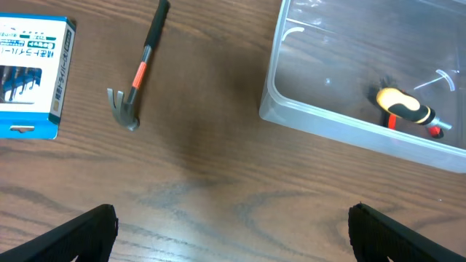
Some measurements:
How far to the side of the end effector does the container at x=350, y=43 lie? Right by 17.5 centimeters.
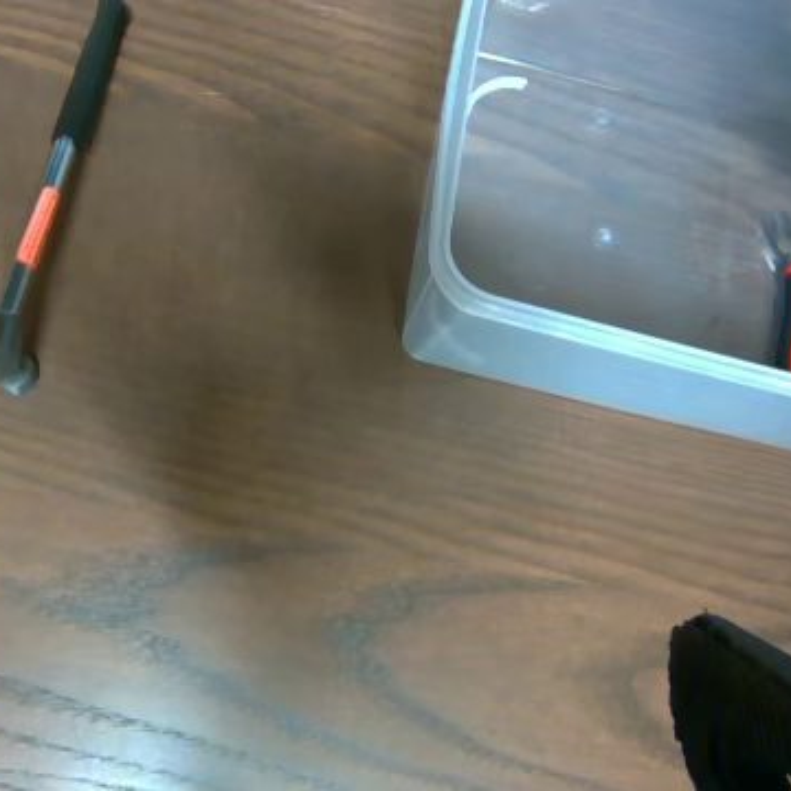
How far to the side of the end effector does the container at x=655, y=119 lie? Right by 16.5 centimeters.
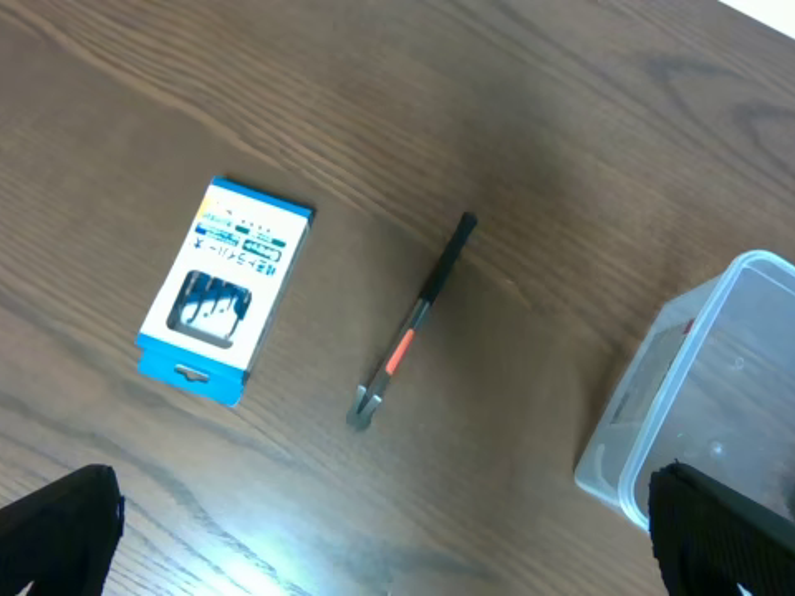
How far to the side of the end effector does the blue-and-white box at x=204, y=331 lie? Left by 12.7 centimeters.
